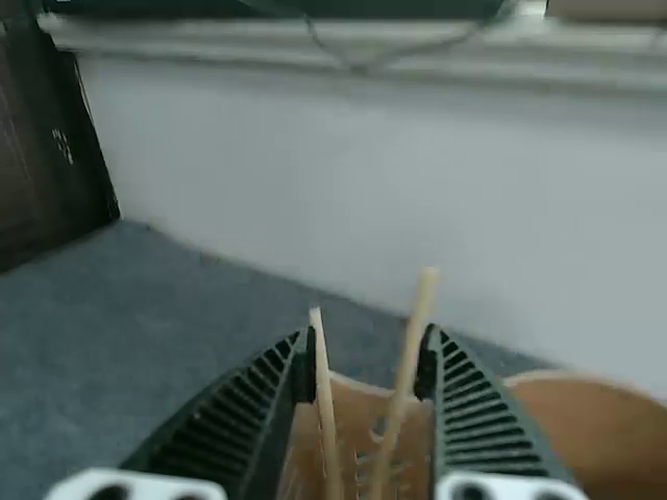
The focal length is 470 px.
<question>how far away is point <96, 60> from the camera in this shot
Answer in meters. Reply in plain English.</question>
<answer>Measured from the camera, point <96, 60> is 0.530 m away.</answer>
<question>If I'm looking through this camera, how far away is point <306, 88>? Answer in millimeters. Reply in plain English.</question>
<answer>Looking through the camera, point <306, 88> is about 405 mm away.</answer>
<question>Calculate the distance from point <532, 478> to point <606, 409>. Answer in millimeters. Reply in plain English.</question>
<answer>As the crow flies, point <532, 478> to point <606, 409> is 91 mm.</answer>
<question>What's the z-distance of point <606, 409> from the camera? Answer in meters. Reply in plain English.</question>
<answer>Along the camera's viewing axis, point <606, 409> is 0.149 m out.</answer>
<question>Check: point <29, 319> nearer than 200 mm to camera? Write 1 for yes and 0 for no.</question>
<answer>0</answer>
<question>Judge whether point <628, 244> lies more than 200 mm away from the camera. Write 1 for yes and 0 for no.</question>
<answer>1</answer>
